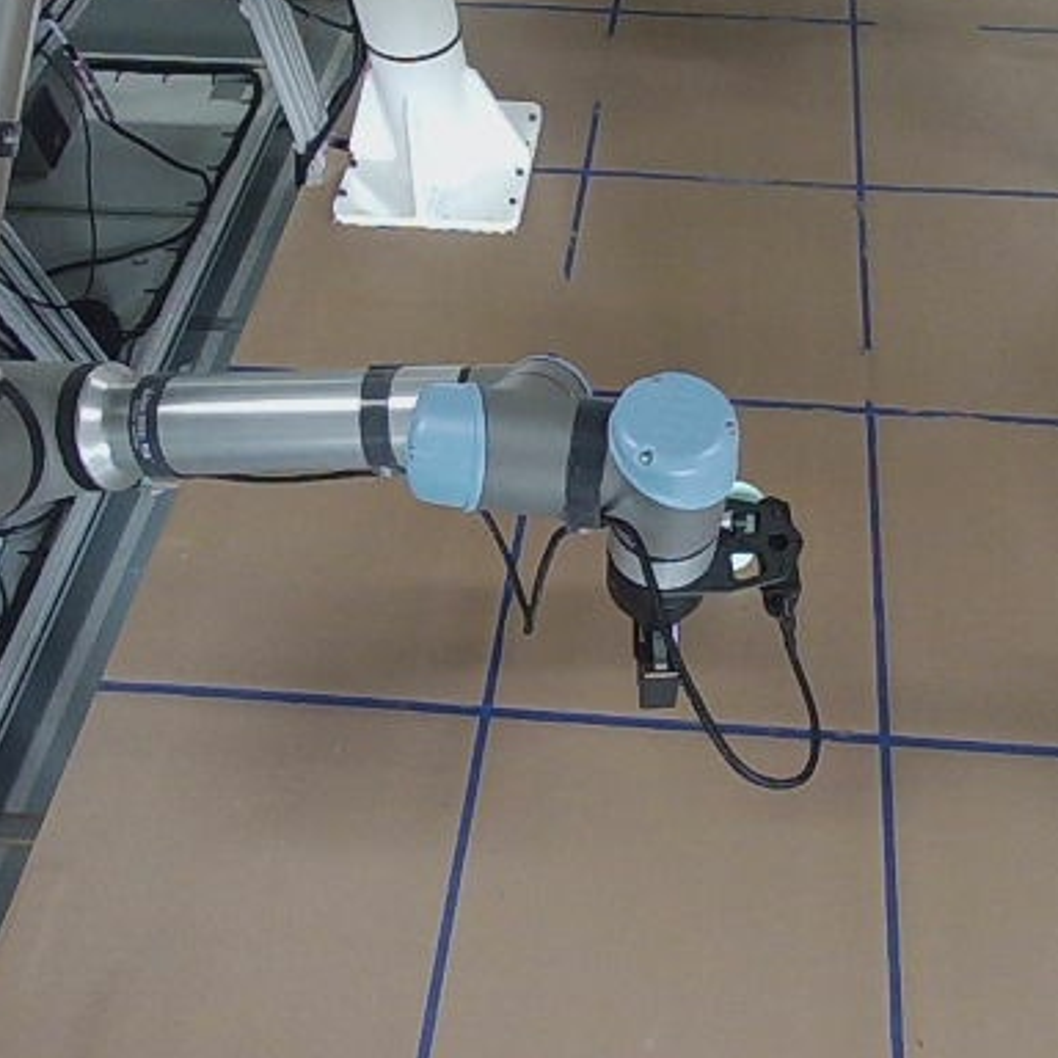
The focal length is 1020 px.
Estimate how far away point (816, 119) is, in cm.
155.5
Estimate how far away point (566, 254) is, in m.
1.39
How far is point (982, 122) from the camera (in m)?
1.56
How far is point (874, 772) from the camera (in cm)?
98.9
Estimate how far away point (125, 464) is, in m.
0.72
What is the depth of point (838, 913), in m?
0.92
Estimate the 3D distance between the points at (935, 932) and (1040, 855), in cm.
12.4
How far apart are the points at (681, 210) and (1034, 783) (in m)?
0.86
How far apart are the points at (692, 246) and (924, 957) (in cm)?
89.4
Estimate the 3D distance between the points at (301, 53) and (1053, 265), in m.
1.05
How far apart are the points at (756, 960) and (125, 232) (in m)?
2.27
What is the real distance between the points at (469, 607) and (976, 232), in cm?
85.4
